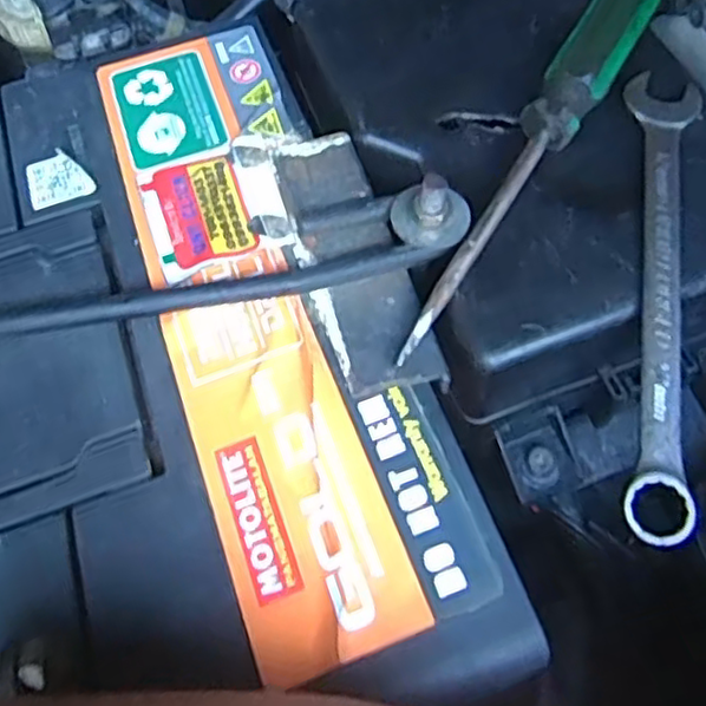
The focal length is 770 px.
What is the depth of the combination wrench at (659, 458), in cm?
22.8
